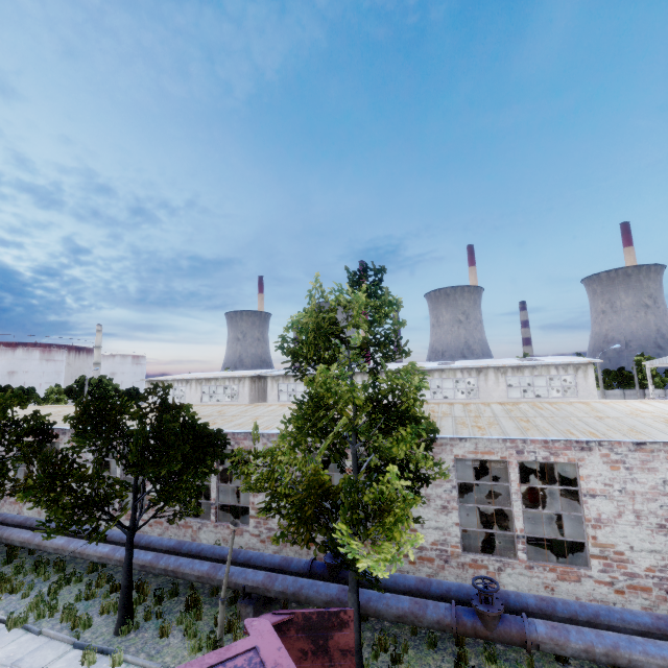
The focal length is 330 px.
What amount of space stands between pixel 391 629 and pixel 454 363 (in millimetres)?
30620

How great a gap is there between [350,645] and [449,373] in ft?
96.9

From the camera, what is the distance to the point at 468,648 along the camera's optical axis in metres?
8.79

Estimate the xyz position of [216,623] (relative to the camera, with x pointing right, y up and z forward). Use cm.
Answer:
(-346, -854, 985)

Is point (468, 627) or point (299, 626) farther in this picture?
point (468, 627)

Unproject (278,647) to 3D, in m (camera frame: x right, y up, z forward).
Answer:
(-0.84, -4.71, 5.01)

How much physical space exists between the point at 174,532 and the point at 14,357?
9351 centimetres

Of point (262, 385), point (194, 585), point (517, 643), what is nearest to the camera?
point (517, 643)

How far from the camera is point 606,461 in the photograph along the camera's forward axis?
10305 millimetres

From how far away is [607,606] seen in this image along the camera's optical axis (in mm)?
8320

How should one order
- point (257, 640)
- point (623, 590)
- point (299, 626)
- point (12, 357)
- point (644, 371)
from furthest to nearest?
point (12, 357) → point (644, 371) → point (623, 590) → point (299, 626) → point (257, 640)

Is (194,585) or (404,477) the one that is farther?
(194,585)

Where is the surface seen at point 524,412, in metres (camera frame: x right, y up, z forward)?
(8.13, -3.36, 14.25)

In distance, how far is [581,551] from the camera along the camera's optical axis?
519 inches

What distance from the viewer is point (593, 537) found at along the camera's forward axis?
33.4ft

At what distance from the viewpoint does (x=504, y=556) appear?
36.1 feet

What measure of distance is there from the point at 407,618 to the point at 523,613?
2798 mm

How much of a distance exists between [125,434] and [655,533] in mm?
15722

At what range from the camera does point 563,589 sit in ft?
33.7

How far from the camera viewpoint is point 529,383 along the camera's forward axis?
61.9 meters

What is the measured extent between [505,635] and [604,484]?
5.49 m

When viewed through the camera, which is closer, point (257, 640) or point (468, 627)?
point (257, 640)

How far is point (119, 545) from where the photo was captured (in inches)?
519
